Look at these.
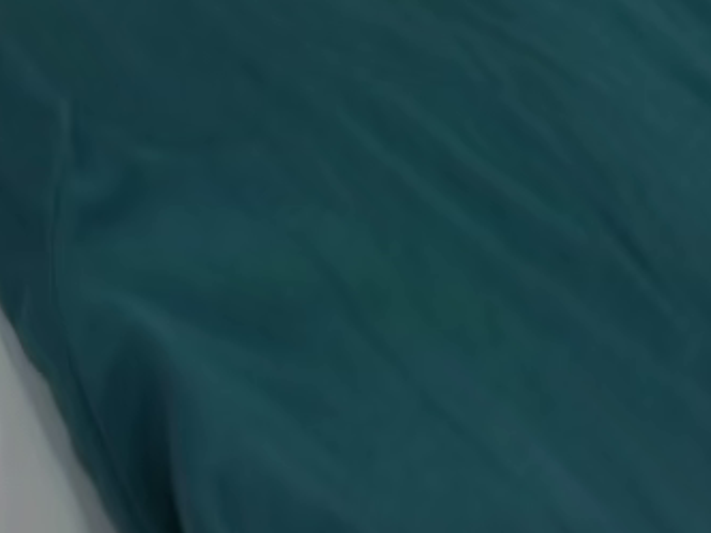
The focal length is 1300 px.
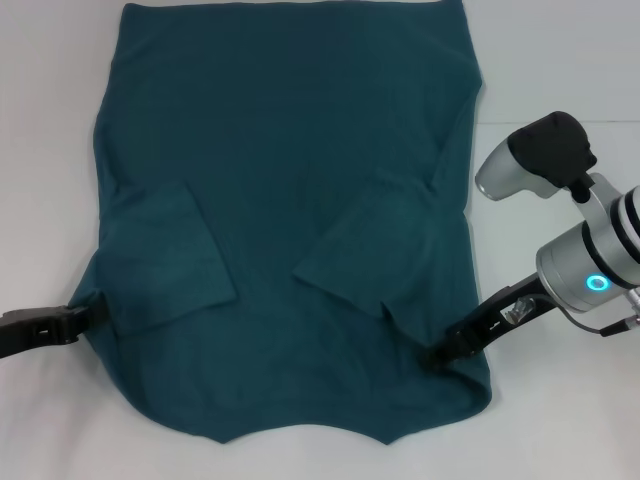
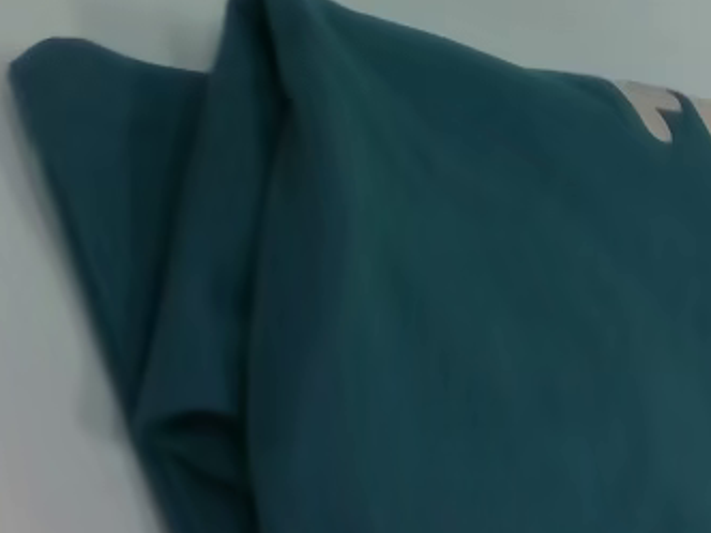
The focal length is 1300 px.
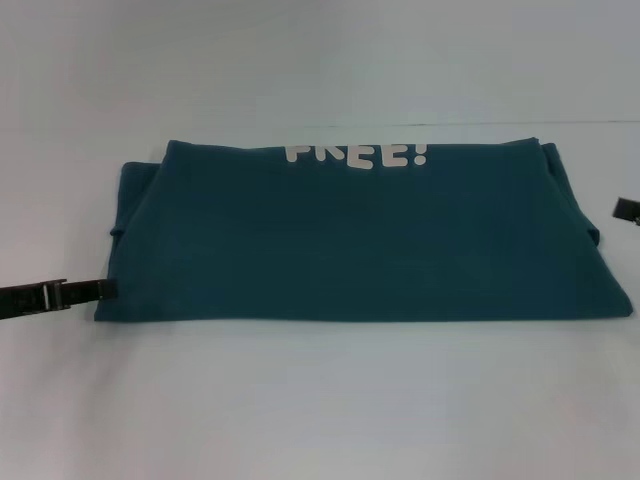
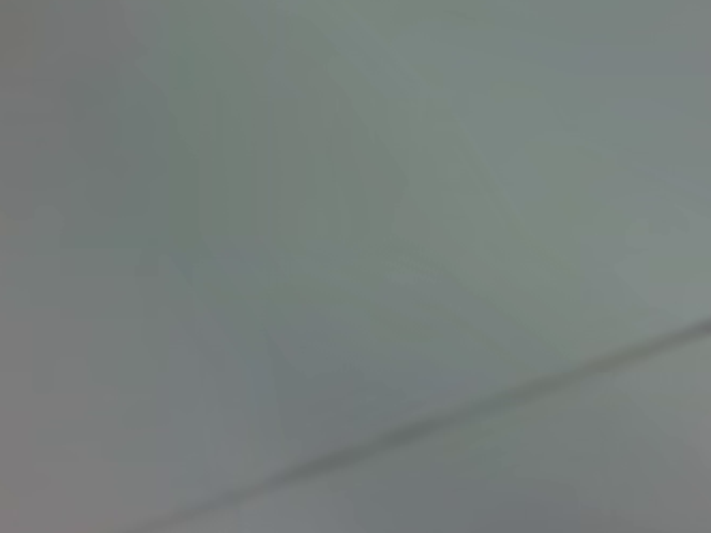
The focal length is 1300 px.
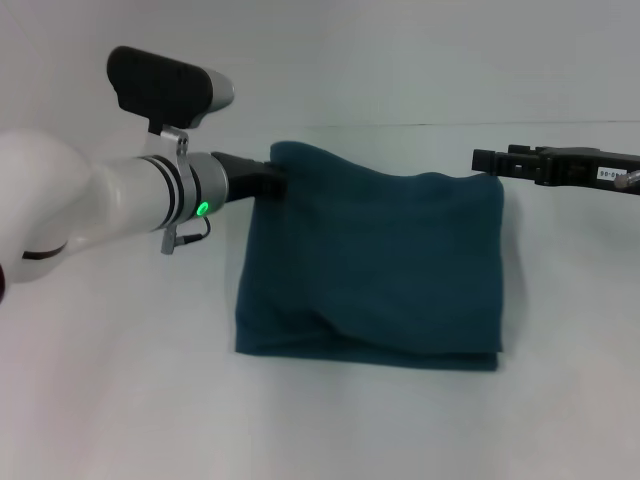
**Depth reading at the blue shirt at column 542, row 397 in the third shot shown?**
roughly 33.6 centimetres

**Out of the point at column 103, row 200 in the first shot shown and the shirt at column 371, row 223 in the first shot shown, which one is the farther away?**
the shirt at column 371, row 223 in the first shot shown

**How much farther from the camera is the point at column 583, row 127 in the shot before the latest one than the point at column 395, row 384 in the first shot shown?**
17.1 centimetres

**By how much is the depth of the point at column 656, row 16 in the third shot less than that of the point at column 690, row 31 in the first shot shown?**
10.9 centimetres

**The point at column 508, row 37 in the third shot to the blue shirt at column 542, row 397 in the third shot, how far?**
roughly 17.4 centimetres

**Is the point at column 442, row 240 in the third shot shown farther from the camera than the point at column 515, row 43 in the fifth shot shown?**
nope

